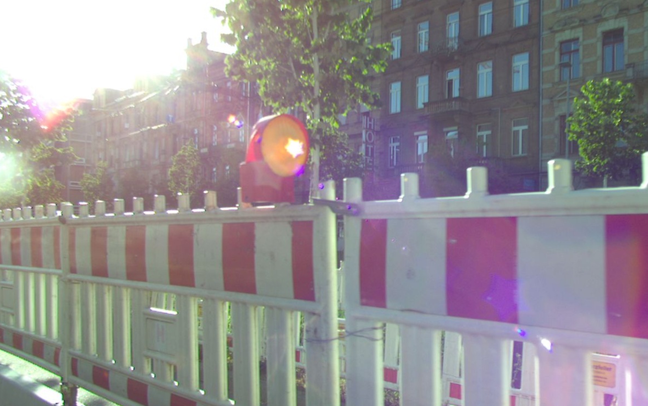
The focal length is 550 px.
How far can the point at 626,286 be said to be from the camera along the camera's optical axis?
36.7 feet

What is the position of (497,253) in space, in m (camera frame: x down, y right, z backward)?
(2.84, 10.13, -30.93)

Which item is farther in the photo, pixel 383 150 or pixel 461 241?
pixel 383 150

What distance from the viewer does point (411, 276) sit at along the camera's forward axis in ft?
49.6

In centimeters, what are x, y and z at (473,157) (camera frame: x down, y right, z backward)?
(-223, 770, -2756)

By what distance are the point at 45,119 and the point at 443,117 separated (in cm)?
2458

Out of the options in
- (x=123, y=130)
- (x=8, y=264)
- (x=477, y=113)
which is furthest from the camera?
(x=123, y=130)

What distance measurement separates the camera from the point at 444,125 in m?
34.2

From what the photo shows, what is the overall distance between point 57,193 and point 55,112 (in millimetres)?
32982

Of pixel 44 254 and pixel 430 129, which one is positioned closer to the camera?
pixel 44 254

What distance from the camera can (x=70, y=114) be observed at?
13803 millimetres

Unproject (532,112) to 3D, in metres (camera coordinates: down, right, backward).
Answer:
(-4.92, 11.71, -29.91)

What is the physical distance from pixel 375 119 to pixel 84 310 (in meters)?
31.5

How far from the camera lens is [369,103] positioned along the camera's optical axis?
6.68 m

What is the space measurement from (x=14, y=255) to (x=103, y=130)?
7254cm

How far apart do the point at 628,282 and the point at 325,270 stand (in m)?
8.95

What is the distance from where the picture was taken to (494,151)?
1242 inches

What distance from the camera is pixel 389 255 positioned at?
1477 inches

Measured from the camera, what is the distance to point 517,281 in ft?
42.6

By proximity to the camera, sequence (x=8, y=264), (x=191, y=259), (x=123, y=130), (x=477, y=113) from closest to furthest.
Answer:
1. (x=8, y=264)
2. (x=191, y=259)
3. (x=477, y=113)
4. (x=123, y=130)

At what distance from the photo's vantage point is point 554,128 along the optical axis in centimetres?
2896

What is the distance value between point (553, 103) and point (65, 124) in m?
24.4

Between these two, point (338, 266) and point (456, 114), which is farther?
point (456, 114)
